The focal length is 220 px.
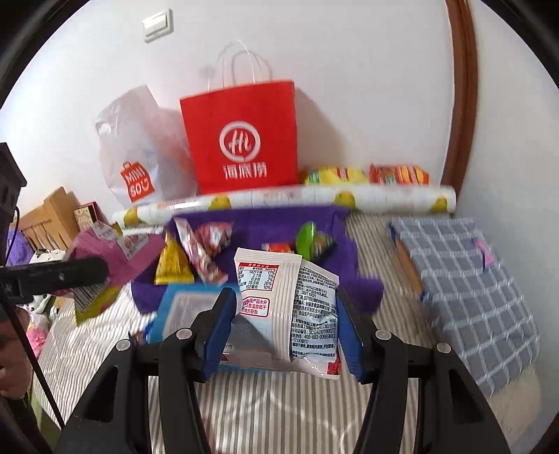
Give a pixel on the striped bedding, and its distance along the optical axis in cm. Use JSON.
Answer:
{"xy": [280, 412], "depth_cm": 16.9}

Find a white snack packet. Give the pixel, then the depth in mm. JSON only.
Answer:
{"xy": [300, 307], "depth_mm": 99}

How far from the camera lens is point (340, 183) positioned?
0.464m

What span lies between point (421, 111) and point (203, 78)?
55.8cm

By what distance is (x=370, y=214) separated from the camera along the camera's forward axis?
0.436m

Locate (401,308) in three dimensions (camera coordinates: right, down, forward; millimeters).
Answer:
(163, 98, 255)

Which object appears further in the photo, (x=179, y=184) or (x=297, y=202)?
(x=179, y=184)

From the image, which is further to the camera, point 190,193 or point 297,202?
point 190,193

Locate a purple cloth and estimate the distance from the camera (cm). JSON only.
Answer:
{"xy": [266, 227], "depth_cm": 41.1}

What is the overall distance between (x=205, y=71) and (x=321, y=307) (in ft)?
1.798

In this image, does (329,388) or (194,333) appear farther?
(329,388)

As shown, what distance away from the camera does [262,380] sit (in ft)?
0.654

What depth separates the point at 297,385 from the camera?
0.193 meters

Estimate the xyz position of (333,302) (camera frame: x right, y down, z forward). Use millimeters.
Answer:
(25, 33, 104)

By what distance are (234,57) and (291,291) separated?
1.708ft

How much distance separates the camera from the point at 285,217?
0.409 metres

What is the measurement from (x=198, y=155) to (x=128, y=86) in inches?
13.88

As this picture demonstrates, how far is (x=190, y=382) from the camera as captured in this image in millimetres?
53

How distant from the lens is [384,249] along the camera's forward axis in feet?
1.153

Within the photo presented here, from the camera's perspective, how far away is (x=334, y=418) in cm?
15.8
